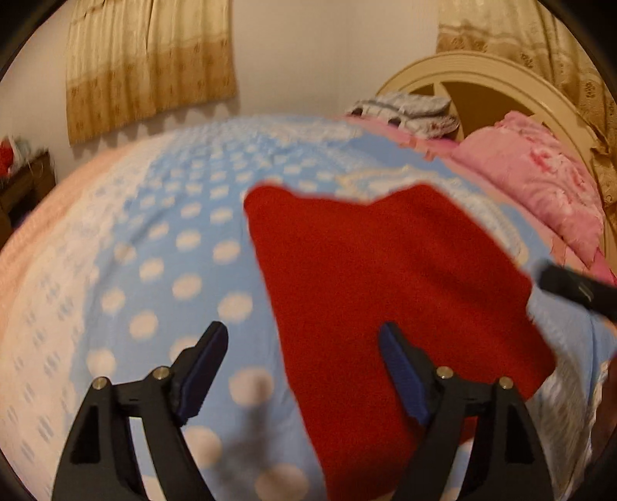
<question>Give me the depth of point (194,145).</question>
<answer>Approximately 60.2 cm</answer>
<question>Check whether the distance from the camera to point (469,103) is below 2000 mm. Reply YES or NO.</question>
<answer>YES</answer>
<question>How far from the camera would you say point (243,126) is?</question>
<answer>Approximately 81.1 cm</answer>
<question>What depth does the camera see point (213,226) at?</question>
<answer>Approximately 28.1 cm</answer>
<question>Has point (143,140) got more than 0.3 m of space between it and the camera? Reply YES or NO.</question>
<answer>YES</answer>
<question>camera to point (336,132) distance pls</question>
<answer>Approximately 70.3 cm</answer>
